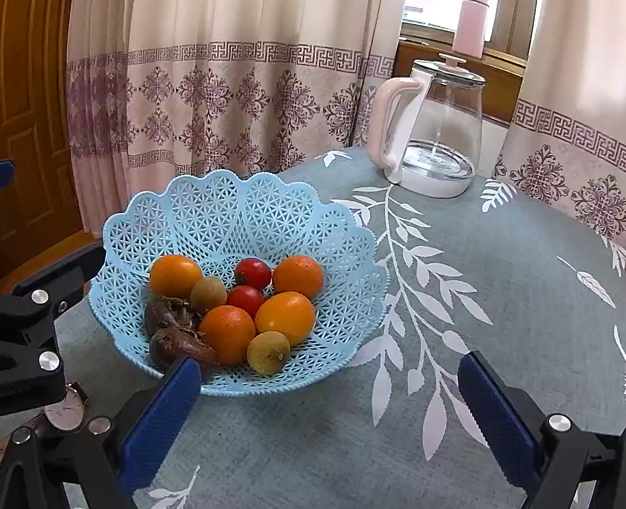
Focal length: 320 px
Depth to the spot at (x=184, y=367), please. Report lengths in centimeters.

Along the camera's viewing axis, the spot at (x=184, y=367) is 9.7 centimeters out.

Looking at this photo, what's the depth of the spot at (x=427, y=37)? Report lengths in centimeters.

The spot at (x=427, y=37) appears at a camera distance of 60.5 centimeters.

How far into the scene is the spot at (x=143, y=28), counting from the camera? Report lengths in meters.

The spot at (x=143, y=28) appears at a camera distance of 0.802 meters.

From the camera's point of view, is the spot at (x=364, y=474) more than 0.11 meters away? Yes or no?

Yes

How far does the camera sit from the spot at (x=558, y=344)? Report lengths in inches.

The z-distance from the camera to the spot at (x=558, y=344) is 9.4 inches.

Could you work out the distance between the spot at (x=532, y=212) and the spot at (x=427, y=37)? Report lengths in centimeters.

Measured point to point, the spot at (x=532, y=212) and the spot at (x=427, y=37) are 48.5 centimeters apart.

